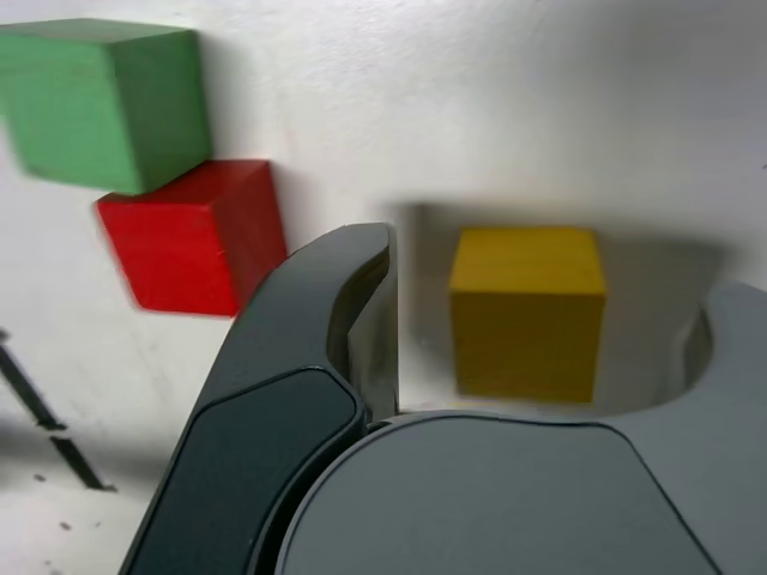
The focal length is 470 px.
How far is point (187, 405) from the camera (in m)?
0.26
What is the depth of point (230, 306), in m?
0.15
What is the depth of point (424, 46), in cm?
12.9
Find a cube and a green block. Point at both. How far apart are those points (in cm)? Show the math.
Cube: pixel (198, 242), depth: about 14.1 cm
Green block: pixel (102, 107), depth: about 12.3 cm
Difference across the image: about 3.9 cm
Depth difference = 14.1 - 12.3 = 1.8 cm
Distance = sqrt(difference across the image^2 + depth difference^2) = sqrt(3.9^2 + 1.8^2) = 4.3 cm
